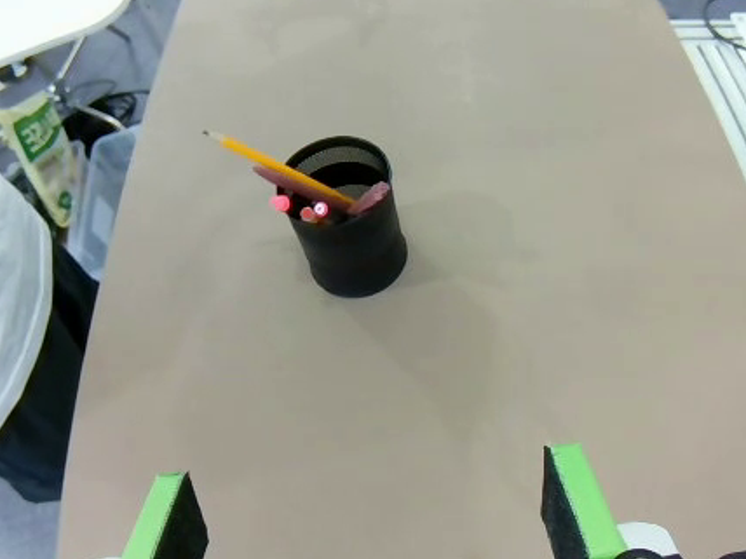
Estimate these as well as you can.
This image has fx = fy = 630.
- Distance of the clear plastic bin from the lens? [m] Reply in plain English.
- The distance between the lens and the clear plastic bin is 1.704 meters.
